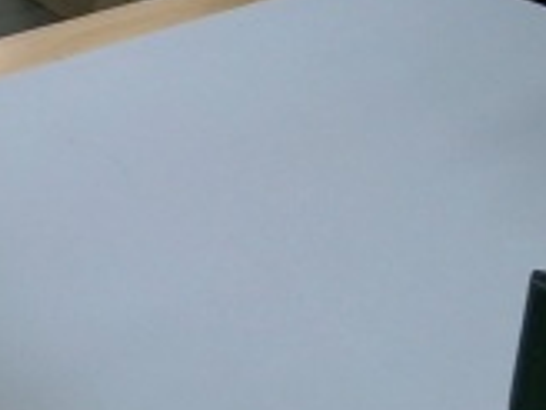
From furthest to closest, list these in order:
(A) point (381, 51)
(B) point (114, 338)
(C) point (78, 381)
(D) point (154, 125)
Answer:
(A) point (381, 51) > (D) point (154, 125) > (B) point (114, 338) > (C) point (78, 381)

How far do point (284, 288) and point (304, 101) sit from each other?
0.600ft

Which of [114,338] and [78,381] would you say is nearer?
[78,381]

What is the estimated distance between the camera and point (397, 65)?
0.55 m

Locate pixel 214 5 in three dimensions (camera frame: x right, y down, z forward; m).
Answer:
(-0.053, -0.174, 0.648)

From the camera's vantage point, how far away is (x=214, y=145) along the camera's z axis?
435 mm

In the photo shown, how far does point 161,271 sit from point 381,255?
110 millimetres

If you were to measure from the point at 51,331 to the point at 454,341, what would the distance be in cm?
17.5

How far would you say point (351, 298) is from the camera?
13.48 inches

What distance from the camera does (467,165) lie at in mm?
450

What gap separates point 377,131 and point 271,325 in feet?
0.62

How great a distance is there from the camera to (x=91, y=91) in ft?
1.54

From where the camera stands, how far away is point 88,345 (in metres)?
0.29

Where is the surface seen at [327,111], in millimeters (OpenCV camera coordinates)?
(32, -59, 483)

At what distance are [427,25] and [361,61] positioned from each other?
0.09 meters

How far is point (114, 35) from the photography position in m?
0.58

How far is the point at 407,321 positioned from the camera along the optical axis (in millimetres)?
336

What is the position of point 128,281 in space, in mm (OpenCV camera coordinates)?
(-68, 36, 330)

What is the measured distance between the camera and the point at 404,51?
0.57 metres

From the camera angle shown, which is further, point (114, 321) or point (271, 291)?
point (271, 291)

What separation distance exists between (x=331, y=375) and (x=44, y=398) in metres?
0.12

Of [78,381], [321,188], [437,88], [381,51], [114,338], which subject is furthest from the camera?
[381,51]

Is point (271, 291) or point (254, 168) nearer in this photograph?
point (271, 291)
